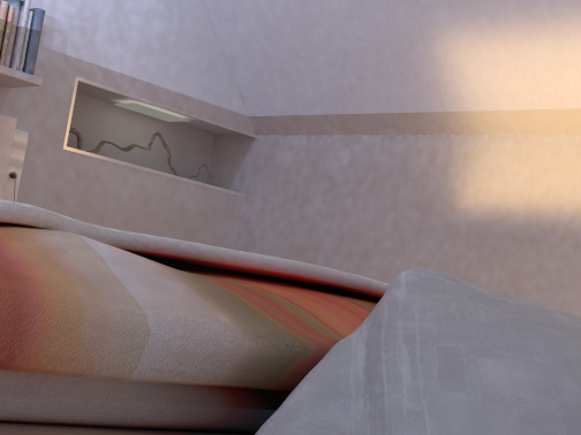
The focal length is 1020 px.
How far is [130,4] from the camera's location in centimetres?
425

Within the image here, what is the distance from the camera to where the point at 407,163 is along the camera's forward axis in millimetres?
4157

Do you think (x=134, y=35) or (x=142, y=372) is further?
(x=134, y=35)

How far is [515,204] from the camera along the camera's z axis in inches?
149

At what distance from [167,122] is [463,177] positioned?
1.52 meters

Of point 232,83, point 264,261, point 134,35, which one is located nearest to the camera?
point 264,261

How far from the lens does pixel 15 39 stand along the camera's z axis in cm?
369

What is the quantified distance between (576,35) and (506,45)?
0.88 feet

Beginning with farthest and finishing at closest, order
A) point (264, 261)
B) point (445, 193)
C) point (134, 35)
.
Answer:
point (134, 35) → point (445, 193) → point (264, 261)

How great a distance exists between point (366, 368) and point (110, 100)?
3921mm

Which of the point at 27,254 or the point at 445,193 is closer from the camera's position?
the point at 27,254

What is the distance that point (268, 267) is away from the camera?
1.00 meters

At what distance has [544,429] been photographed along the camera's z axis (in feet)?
2.18

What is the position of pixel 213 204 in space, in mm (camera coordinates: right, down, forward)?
(-349, -60, 4642)

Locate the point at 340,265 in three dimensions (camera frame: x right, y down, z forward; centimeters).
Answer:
(21, 20, 430)

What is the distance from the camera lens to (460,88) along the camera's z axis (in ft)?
12.7

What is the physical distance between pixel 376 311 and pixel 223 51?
383 cm

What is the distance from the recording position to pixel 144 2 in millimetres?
4301

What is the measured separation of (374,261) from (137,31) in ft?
4.51

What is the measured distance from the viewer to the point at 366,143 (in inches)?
170

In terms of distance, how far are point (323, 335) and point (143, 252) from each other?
0.59ft

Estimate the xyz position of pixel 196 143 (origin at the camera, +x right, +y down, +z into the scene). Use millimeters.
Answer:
(-455, -359, 4939)
